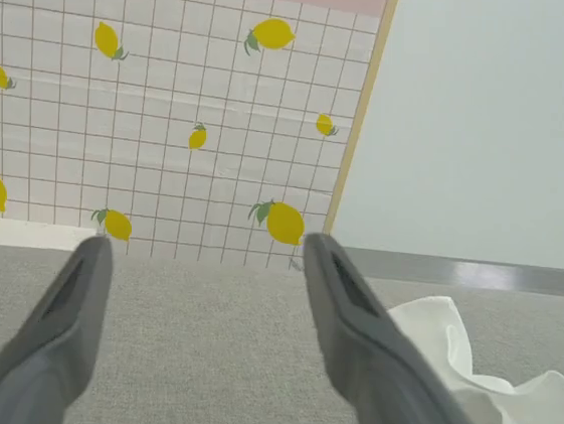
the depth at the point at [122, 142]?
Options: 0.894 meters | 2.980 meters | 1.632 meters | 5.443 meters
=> 0.894 meters
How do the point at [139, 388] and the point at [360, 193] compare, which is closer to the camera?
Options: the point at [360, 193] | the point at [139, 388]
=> the point at [139, 388]
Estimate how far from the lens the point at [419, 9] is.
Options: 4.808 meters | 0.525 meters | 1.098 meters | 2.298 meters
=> 1.098 meters
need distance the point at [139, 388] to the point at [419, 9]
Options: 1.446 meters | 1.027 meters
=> 1.027 meters
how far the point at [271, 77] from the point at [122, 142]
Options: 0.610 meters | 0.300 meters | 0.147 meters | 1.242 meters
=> 0.300 meters
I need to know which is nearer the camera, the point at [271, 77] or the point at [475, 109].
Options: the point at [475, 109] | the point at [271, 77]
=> the point at [271, 77]
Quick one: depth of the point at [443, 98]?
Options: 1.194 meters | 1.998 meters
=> 1.194 meters
